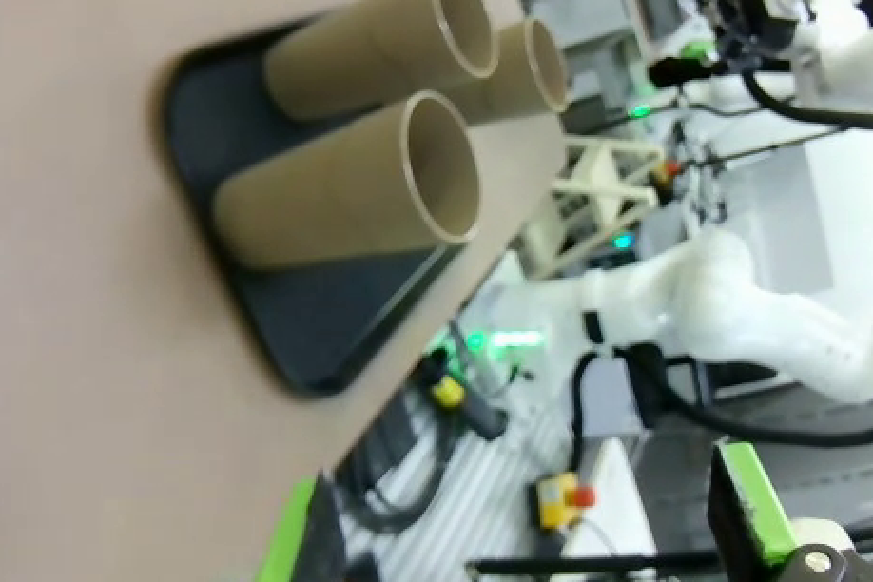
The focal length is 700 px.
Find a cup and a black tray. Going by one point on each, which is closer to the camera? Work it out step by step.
Cup: pixel (415, 37), depth ≈ 42.6 cm
Black tray: pixel (322, 318), depth ≈ 50.8 cm
Compare the depths: 42.6 < 50.8
Closer: cup
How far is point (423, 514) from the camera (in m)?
0.82
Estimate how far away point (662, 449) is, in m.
3.93
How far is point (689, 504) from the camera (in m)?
3.47
